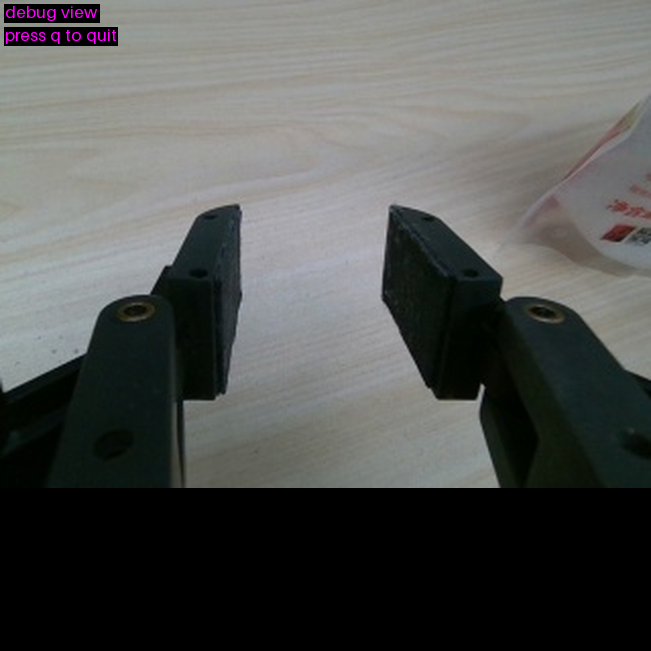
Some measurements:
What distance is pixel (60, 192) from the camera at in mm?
155 millimeters
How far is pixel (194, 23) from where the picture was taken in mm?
225 millimeters
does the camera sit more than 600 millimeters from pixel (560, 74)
No
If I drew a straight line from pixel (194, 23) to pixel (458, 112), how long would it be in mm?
145 millimeters
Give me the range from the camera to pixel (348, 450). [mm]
132 millimeters
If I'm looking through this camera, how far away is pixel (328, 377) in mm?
142 millimeters
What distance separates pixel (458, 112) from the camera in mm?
231 millimeters
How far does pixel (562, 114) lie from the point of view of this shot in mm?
249 millimeters
